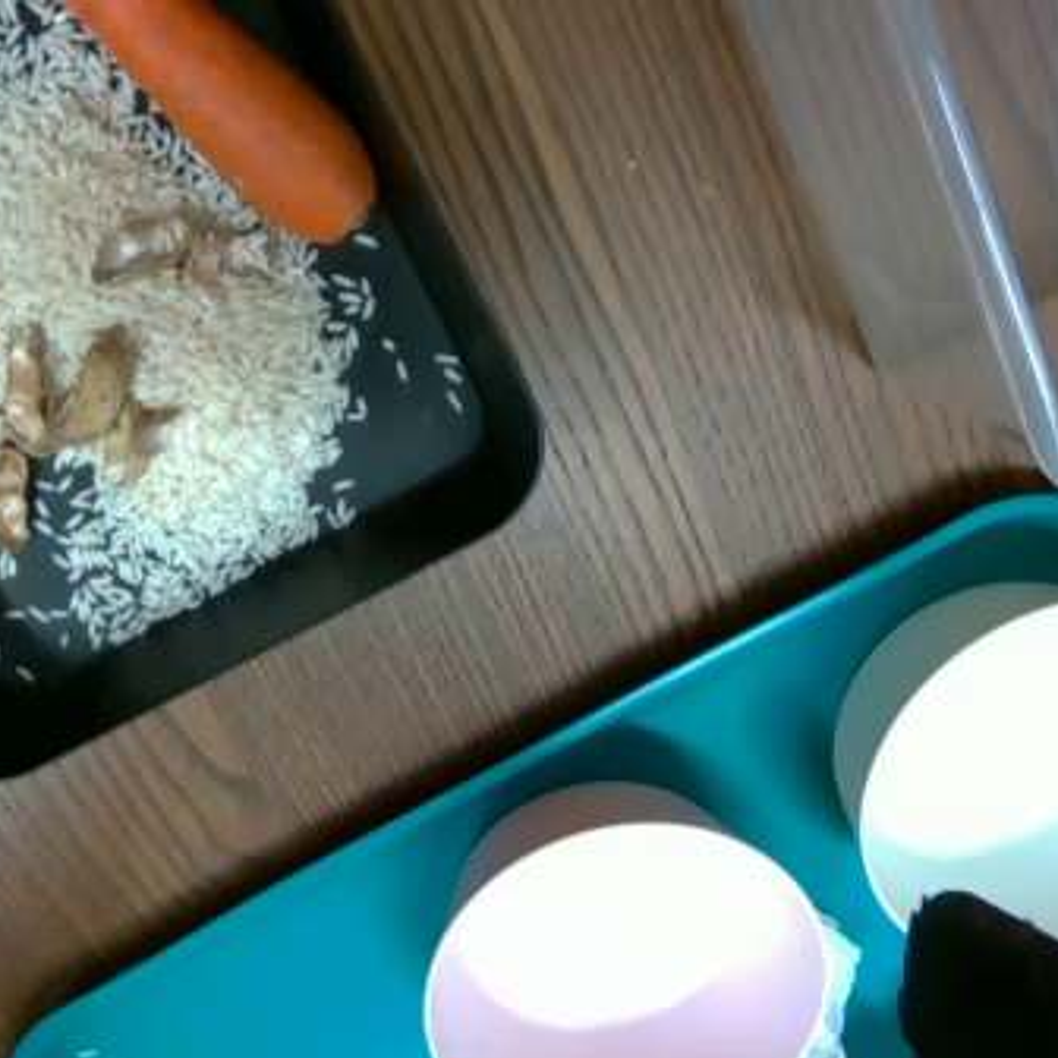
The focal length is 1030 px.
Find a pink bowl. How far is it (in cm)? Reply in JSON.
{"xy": [625, 980], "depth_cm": 34.9}
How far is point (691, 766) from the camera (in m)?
0.328
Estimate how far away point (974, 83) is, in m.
0.269
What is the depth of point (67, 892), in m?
0.333
